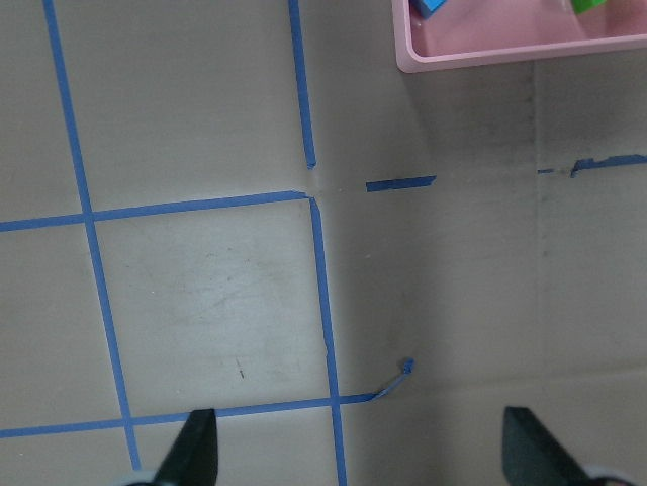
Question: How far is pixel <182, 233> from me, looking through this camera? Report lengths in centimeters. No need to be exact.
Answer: 50 cm

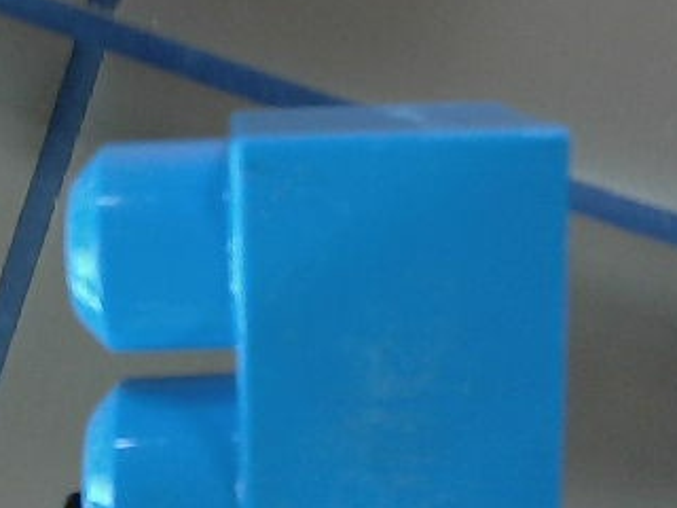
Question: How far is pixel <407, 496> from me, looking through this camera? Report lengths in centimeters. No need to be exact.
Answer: 12 cm

